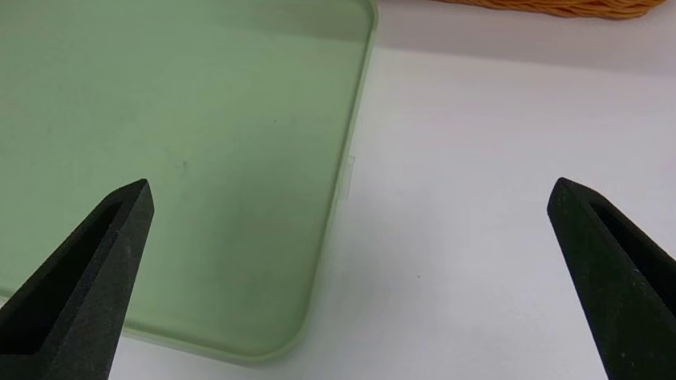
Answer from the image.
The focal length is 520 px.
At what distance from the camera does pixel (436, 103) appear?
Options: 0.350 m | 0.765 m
0.350 m
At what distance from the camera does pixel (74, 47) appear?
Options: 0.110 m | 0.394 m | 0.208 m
0.394 m
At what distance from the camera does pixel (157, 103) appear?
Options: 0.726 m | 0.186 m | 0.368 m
0.368 m
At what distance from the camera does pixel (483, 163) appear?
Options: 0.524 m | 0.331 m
0.331 m
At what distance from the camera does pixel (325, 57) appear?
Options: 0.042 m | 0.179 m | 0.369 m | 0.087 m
0.369 m
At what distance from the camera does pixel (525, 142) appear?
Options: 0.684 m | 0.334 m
0.334 m
